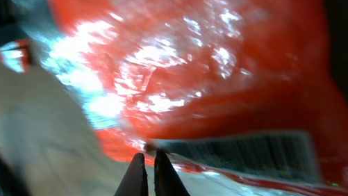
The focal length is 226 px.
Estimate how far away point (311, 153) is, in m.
0.067
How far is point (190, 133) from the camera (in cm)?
9.7
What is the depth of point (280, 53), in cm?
6.4
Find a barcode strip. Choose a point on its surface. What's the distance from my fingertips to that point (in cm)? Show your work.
Where the fingertips would meet: pixel (145, 171), depth ≈ 9.5 cm
Barcode strip: pixel (239, 151), depth ≈ 8.4 cm
Ahead = object depth - fingertip depth = 8.4 - 9.5 = -1.1 cm
Right of the fingertips ≈ 3.5 cm
Down from the fingertips ≈ -1.1 cm
Straight-line distance = √(ahead² + right² + down²) = √((-1.1)² + 3.5² + (-1.1)²) = 3.8 cm
